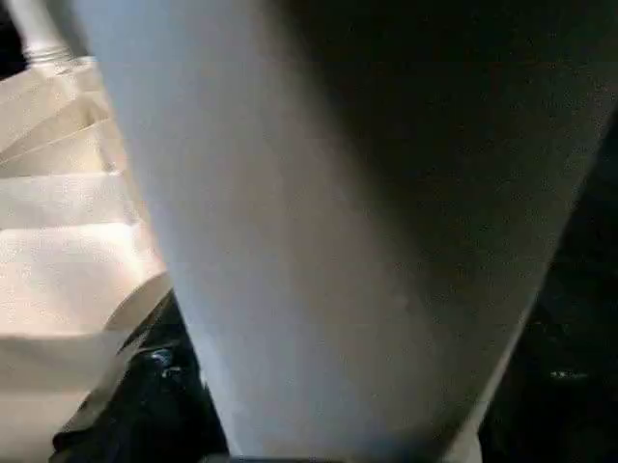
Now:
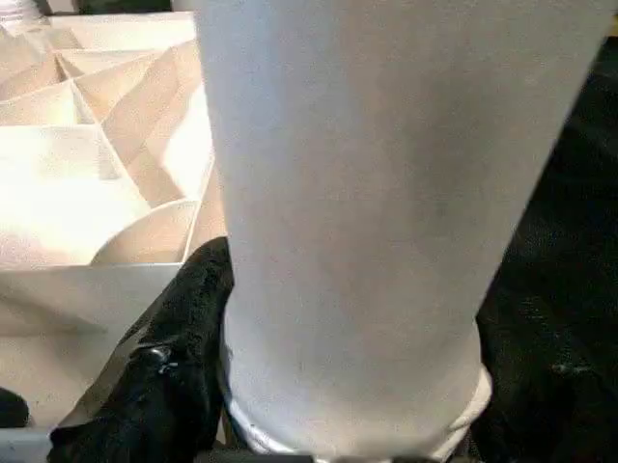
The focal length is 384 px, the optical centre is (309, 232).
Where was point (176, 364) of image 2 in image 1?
on the gripper
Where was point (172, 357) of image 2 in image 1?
on the gripper
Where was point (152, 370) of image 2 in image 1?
on the gripper
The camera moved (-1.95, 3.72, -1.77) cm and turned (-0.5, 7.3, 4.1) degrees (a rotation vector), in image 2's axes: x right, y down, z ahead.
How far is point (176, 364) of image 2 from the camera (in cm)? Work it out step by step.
Match in image 1: it moves with the camera, so can't triangulate
Depth by eye ≈ 7.1 cm
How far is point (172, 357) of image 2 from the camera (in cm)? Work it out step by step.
Match in image 1: it moves with the camera, so can't triangulate
Depth by eye ≈ 7.1 cm
